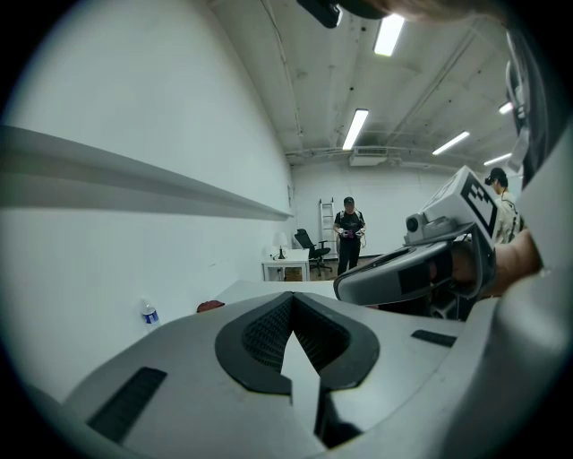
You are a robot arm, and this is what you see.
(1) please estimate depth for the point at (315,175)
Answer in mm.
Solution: roughly 4068 mm
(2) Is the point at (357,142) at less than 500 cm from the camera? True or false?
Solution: true
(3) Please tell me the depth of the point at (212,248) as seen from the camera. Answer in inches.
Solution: roughly 32.1 in
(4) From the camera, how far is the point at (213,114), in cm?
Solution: roughly 57.8 cm
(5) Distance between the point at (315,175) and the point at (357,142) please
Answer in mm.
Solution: roughly 1559 mm
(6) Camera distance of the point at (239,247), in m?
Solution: roughly 1.163 m
